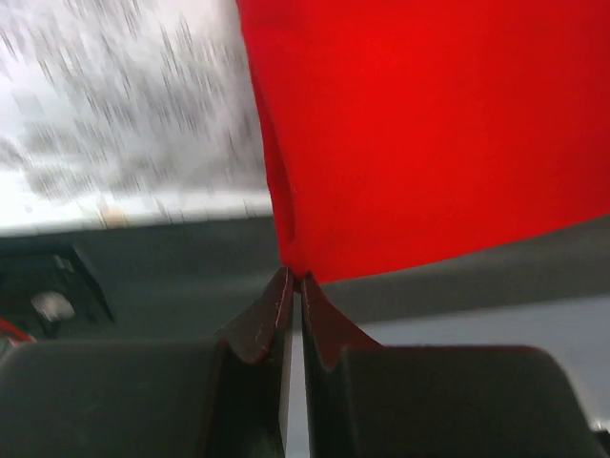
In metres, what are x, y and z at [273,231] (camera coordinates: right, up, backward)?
(-0.013, 0.001, -0.202)

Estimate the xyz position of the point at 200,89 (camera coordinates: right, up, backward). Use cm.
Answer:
(-3.7, 5.5, -14.2)

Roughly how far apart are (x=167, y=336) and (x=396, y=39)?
0.761ft

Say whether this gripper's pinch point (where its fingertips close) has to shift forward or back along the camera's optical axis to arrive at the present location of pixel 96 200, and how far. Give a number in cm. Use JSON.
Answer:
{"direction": "forward", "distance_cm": 2.3}

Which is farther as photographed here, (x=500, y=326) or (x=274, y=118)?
(x=500, y=326)

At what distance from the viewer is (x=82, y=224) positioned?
0.182 m

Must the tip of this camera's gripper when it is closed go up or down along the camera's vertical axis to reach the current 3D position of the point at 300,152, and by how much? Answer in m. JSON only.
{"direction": "up", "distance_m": 0.050}

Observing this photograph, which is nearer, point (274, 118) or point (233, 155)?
point (274, 118)

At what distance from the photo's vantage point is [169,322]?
25.1cm

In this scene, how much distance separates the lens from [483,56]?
0.448ft

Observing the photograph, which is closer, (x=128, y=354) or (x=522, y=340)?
(x=128, y=354)

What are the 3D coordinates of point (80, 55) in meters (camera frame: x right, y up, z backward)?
(-0.076, 0.061, -0.129)

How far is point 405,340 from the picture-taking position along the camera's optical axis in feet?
1.021

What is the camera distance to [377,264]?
0.180 metres

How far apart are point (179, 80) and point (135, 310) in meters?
0.156

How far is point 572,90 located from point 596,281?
199 millimetres

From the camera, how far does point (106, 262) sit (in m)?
0.203

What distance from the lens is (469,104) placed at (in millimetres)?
147

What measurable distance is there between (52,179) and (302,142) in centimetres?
11.1

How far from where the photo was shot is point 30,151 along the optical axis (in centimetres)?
15.1

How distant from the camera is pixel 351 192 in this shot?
160 mm

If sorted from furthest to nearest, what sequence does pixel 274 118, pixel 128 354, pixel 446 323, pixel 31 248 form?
pixel 446 323
pixel 31 248
pixel 274 118
pixel 128 354

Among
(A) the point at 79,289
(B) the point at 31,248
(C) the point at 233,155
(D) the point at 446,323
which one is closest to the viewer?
(C) the point at 233,155

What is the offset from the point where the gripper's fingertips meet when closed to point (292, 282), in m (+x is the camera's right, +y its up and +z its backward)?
(0.000, 0.001, 0.023)

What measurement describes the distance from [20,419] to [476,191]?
0.180 metres

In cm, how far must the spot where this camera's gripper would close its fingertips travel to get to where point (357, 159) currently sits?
5.5
